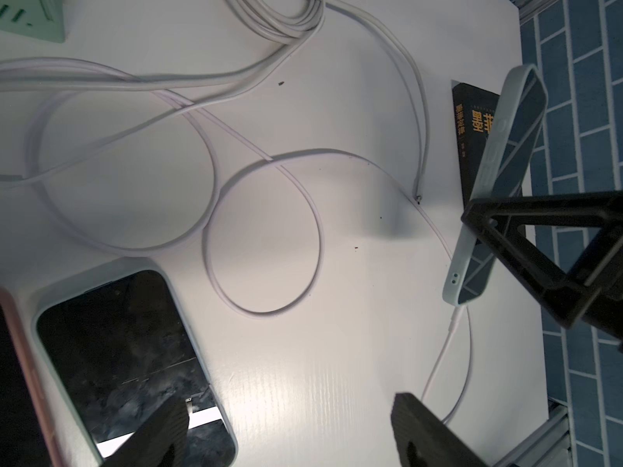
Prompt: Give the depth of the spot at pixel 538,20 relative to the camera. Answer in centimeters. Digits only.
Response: 53.8

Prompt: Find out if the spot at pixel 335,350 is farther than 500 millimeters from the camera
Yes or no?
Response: no

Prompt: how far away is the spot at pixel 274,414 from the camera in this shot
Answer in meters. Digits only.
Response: 0.208

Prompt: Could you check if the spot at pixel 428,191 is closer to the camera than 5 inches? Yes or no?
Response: no

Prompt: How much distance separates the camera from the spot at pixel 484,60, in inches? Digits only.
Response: 17.3

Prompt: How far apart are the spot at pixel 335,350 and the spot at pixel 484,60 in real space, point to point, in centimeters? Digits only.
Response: 47.6

